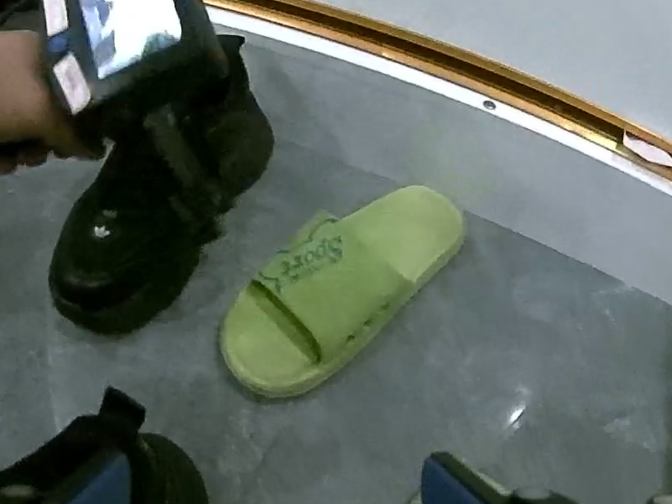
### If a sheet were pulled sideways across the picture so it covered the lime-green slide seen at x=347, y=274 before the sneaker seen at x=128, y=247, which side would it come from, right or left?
Right

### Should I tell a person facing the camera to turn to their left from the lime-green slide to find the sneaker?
No

